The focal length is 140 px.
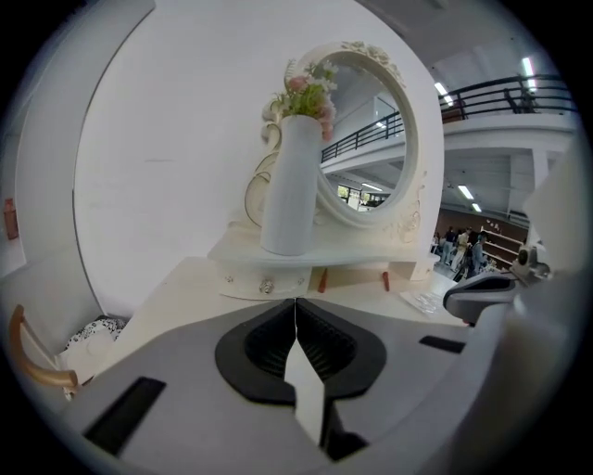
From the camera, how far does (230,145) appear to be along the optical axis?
10.79 inches

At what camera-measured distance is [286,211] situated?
217mm

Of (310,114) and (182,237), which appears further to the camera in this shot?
(182,237)

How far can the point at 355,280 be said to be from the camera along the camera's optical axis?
1.179ft

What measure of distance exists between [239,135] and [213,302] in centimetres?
35.5

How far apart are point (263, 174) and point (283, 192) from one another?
4.53 inches

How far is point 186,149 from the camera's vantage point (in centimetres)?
25.1

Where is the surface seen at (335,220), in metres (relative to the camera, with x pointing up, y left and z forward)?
(0.039, -0.107, 0.368)

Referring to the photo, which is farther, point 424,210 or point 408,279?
point 424,210

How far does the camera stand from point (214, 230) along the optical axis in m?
0.32

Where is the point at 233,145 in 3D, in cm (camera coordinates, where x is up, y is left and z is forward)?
(20.9, 14.7, 27.6)

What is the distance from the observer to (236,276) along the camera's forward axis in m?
0.22

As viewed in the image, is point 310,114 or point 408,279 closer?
point 310,114

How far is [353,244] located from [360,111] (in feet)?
14.66

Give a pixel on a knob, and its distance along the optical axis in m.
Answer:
[265,286], 0.229 m

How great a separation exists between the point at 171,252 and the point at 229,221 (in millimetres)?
196

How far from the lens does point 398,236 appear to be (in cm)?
45.9

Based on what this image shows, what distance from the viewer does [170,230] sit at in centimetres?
29.0

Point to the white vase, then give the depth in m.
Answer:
(290, 186), 0.214 m
